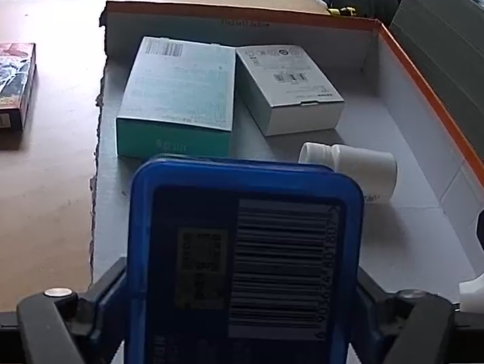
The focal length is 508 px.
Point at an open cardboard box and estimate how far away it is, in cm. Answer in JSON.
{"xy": [429, 102], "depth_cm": 34.2}
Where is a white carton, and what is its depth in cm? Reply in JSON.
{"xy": [290, 92], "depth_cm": 34.6}
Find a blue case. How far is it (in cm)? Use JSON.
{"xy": [239, 282], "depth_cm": 11.6}
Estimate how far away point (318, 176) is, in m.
0.118
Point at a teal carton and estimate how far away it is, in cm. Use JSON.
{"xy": [178, 105], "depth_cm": 30.8}
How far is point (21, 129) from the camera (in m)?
0.317
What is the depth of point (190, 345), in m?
0.115
